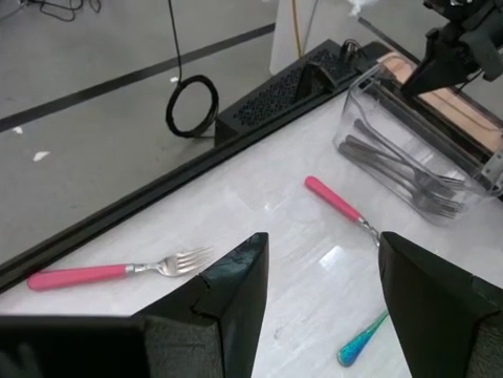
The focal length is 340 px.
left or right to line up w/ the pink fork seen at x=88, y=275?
left
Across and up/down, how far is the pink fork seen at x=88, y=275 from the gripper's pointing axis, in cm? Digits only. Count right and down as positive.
(-23.0, 15.4)
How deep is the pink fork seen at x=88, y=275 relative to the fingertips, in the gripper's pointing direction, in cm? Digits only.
21.6
